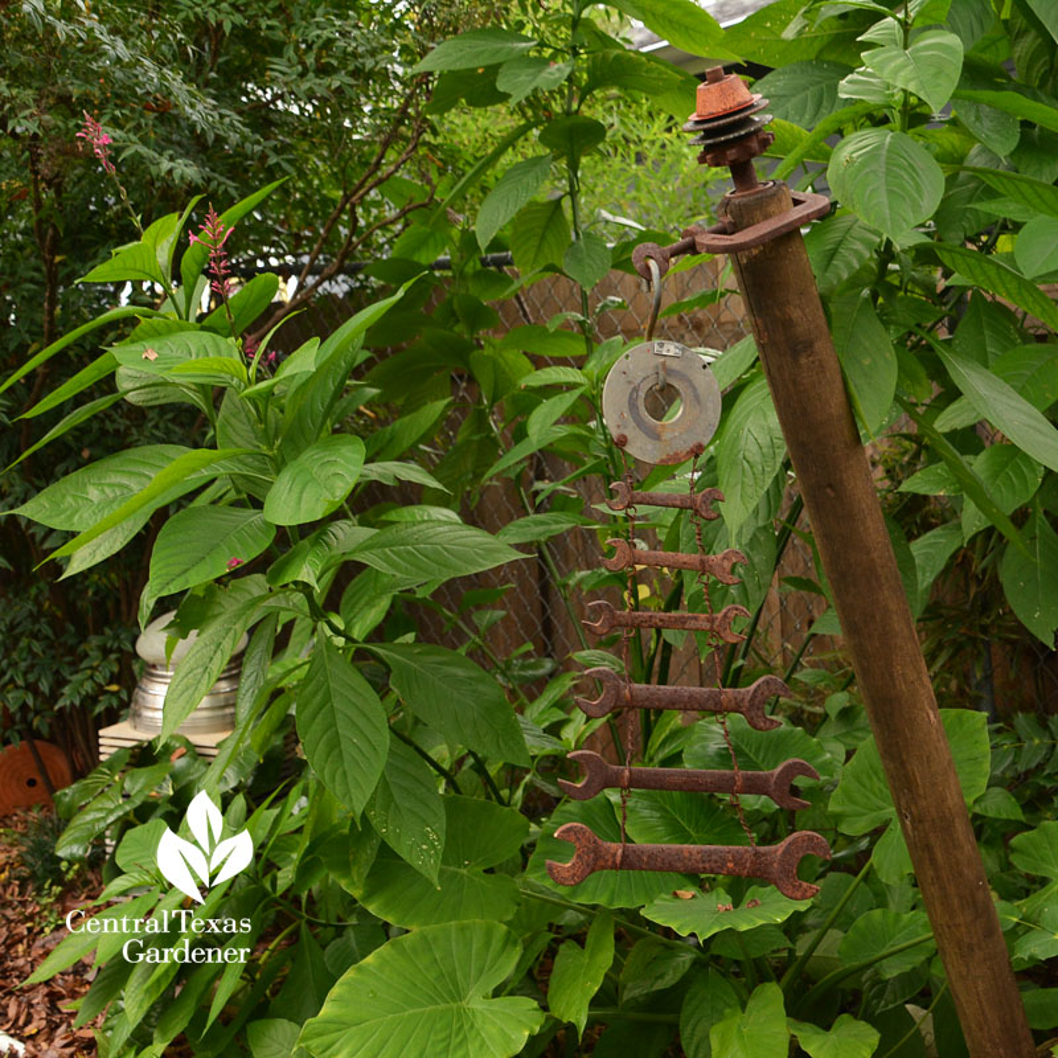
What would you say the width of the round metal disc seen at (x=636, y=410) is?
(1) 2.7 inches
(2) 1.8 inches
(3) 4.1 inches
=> 3
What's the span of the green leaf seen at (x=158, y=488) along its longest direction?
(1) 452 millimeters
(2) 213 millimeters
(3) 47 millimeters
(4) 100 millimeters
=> 2
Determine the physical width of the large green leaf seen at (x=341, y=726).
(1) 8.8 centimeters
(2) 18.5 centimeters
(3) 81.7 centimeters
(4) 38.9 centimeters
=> 1
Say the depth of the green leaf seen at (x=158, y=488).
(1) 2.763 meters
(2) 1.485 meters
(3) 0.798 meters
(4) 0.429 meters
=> 2
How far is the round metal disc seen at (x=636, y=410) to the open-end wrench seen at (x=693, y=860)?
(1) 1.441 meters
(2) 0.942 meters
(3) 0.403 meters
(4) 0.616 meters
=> 3
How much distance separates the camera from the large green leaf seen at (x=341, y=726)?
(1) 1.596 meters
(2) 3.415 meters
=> 1
